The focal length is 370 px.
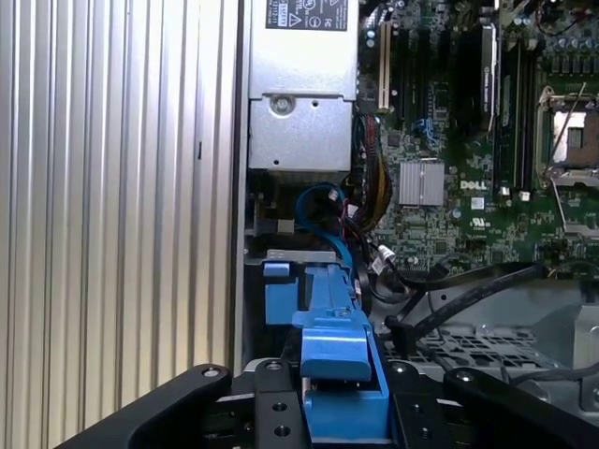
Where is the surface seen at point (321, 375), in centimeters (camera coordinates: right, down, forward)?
(0.6, 4.3, 10.7)

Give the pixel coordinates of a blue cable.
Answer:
(301, 208)

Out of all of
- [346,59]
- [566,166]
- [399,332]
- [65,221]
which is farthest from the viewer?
[65,221]

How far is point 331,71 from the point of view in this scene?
0.224 m

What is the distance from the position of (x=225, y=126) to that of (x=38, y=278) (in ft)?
0.847

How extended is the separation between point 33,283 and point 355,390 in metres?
0.418

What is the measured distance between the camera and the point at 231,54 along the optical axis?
0.395 metres

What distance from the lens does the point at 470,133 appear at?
1.036 feet

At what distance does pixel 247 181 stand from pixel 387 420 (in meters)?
0.168

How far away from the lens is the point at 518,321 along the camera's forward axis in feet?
1.268

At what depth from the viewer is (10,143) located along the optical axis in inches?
15.43

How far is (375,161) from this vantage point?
29.4 centimetres

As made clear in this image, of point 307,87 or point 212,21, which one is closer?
point 307,87

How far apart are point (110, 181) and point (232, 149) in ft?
0.440

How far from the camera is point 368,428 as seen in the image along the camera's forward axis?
100 mm

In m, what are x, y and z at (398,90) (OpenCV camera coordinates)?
(0.097, -0.137, 0.365)

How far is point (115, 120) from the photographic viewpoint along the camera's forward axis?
1.288ft

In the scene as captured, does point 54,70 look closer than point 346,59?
No
